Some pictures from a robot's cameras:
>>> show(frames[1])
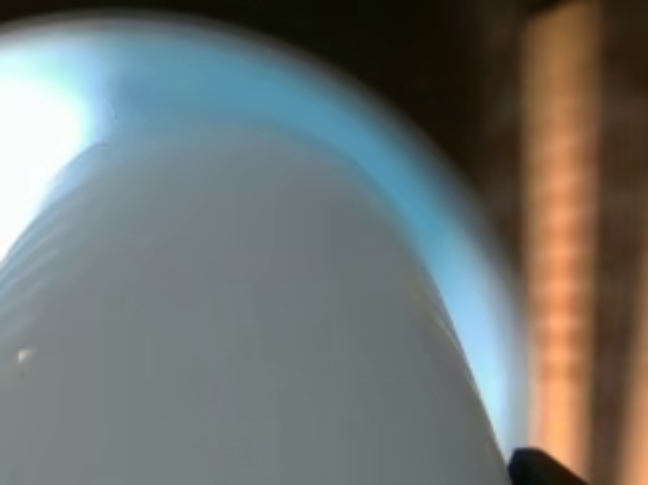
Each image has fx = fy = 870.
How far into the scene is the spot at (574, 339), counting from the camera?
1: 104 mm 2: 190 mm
2
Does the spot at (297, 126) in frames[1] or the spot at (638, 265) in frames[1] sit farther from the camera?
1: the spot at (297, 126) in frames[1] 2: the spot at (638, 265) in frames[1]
2
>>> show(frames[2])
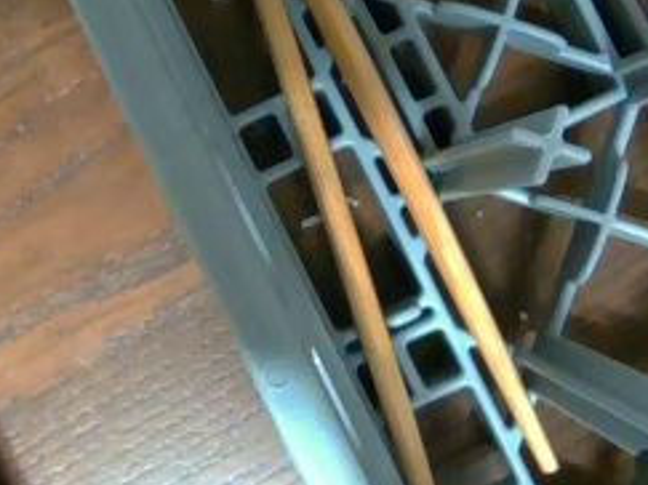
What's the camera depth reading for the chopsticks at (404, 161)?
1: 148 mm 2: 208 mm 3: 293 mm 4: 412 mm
2
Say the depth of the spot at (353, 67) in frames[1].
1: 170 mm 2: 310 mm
1
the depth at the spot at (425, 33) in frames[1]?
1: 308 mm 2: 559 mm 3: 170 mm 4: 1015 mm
3
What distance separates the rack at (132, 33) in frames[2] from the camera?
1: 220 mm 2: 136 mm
2
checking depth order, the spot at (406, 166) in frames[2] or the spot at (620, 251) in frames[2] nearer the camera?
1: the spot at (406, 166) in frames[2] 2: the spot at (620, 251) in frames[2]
1
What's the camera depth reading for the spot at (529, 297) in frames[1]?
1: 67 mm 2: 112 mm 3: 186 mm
3
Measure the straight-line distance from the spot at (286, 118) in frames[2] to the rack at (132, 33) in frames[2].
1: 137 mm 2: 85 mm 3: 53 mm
2
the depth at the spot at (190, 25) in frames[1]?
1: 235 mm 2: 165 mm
2
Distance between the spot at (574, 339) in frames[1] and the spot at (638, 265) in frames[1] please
20 mm.
